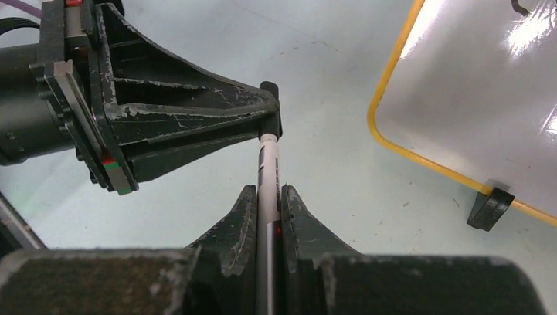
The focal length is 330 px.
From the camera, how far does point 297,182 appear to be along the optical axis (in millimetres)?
282

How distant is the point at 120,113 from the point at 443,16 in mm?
198

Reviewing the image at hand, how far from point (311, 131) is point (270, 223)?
7.53 inches

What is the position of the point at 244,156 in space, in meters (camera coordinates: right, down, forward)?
(-0.031, -0.001, 0.297)

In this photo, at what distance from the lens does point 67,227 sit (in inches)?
11.67

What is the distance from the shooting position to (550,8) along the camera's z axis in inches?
7.31

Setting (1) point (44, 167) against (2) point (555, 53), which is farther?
(1) point (44, 167)

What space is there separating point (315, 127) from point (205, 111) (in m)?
0.15

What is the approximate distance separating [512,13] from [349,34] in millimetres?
154

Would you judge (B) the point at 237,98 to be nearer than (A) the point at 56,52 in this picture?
No

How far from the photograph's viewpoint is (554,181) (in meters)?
0.22

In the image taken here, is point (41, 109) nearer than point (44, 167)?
Yes

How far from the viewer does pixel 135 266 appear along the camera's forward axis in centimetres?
3.4

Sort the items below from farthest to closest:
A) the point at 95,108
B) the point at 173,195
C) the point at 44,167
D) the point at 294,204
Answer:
the point at 44,167, the point at 173,195, the point at 95,108, the point at 294,204

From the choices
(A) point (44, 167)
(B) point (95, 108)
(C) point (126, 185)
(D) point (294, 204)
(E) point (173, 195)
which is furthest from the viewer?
(A) point (44, 167)

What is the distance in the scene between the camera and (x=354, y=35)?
12.85 inches

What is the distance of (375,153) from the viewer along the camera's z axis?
0.926 feet

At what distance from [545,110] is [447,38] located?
2.89 inches

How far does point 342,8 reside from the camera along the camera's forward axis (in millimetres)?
340

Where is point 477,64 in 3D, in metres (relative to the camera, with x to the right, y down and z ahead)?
(0.126, -0.059, 0.211)

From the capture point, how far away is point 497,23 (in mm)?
199

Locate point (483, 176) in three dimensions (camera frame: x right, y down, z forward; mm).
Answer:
(144, 13, 234)
